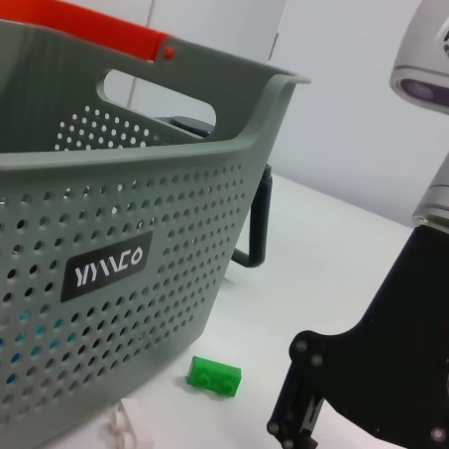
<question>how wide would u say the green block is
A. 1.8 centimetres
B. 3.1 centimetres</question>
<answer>A</answer>
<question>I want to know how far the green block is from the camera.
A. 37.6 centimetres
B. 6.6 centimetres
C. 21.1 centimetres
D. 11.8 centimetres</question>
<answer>A</answer>
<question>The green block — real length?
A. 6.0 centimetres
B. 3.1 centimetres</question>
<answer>B</answer>
